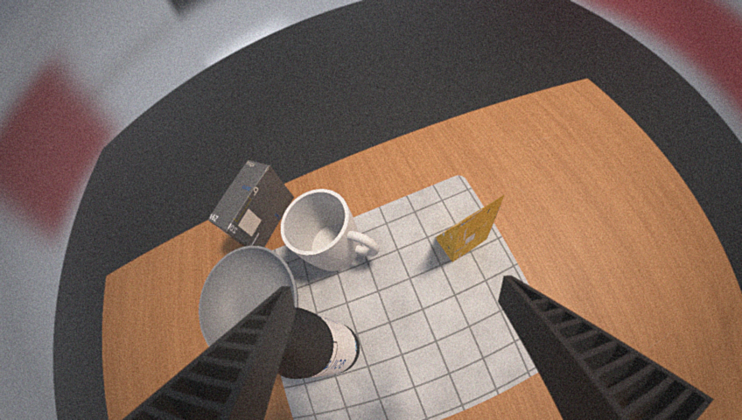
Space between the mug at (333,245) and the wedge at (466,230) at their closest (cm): 6.8
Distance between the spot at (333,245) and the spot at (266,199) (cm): 13.9
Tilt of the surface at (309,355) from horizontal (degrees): 60
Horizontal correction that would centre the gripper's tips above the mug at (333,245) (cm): 15.0
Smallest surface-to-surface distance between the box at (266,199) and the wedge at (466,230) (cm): 21.2
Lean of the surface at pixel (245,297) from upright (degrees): 88
